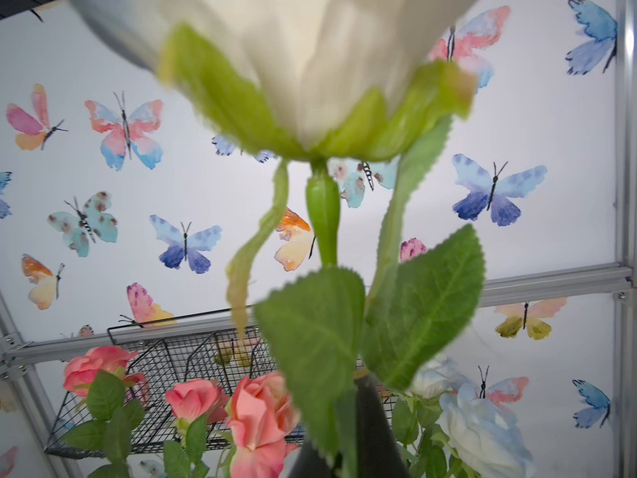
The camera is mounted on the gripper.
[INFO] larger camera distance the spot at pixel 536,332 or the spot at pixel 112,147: The spot at pixel 112,147
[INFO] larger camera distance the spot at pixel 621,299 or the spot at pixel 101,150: The spot at pixel 101,150
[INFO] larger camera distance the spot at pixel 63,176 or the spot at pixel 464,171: The spot at pixel 63,176
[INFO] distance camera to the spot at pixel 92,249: 0.566 m
